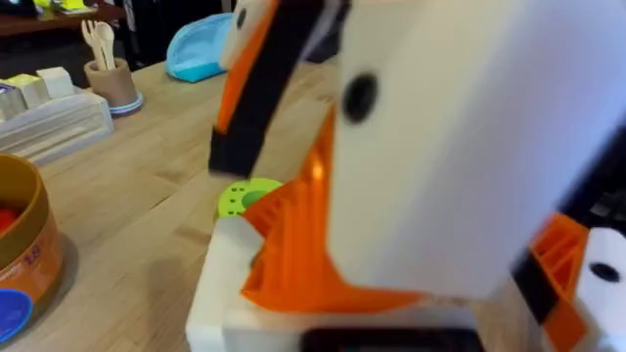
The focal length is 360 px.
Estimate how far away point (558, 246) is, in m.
0.10
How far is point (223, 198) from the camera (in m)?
0.39
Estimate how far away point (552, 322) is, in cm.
9.3
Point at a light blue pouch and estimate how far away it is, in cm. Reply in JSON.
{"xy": [194, 49], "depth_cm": 65.9}
